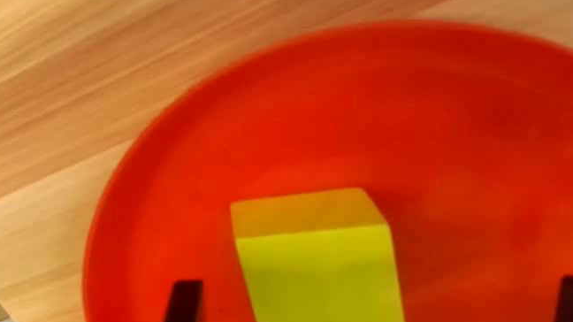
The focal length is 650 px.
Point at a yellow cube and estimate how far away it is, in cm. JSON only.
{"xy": [310, 236], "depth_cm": 15.8}
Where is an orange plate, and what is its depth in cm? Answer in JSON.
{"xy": [538, 174], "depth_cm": 16.8}
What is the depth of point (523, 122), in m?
0.162
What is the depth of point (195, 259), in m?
0.204
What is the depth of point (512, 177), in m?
0.171
